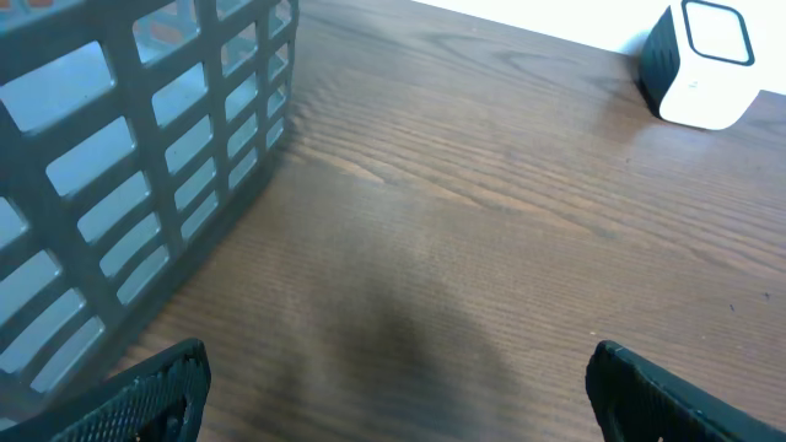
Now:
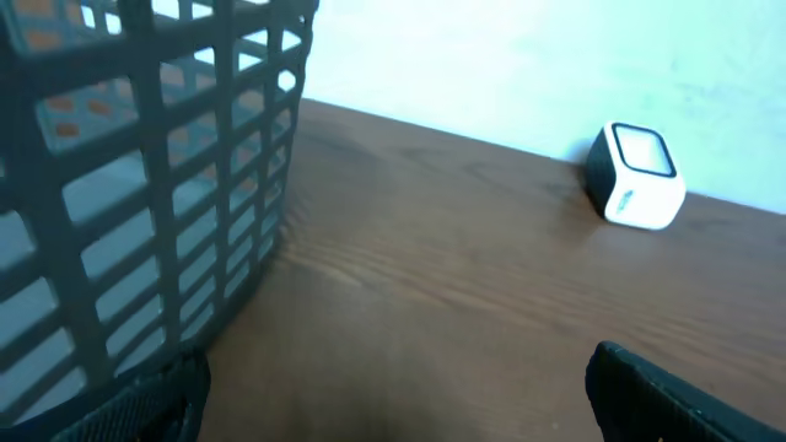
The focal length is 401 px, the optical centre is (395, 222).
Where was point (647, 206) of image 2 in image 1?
[713, 101]
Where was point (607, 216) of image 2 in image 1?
[661, 113]
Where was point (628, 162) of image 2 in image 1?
[696, 47]
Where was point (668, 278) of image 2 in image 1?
[727, 182]
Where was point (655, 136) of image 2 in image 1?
[734, 15]
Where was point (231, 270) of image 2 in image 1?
[234, 155]
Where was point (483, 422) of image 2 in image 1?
[515, 326]
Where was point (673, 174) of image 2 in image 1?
[750, 62]
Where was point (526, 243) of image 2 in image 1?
[567, 141]
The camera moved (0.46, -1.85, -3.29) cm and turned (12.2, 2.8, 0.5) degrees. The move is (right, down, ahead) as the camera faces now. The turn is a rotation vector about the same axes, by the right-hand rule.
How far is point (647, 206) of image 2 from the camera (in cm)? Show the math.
Match in image 1: (713, 101)
Lens distortion: small
Without the rotation = (713, 101) rotated by (-12.2, -2.8, -0.5) degrees = (670, 190)
Shift in x = 670 - 647 = 23 px
Pixels from centre = 670 - 395 = 275 px
Depth = (focal length × move right - pixels from centre × move ahead) / shift = (401 × 0.46 - 275 × (-3.29)) / 23 = (184.46 - (-904.75)) / 23 = 1089.21 / 23 = 47.4 cm
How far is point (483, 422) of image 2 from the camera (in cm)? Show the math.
Match in image 1: (515, 326)
Lens distortion: small
Without the rotation = (515, 326) rotated by (-12.2, -2.8, -0.5) degrees = (504, 421)
Shift in x = 504 - 483 = 21 px
Pixels from centre = 504 - 395 = 109 px
Depth = (focal length × move right - pixels from centre × move ahead) / shift = (401 × 0.46 - 109 × (-3.29)) / 21 = (184.46 - (-358.61)) / 21 = 543.07 / 21 = 25.9 cm
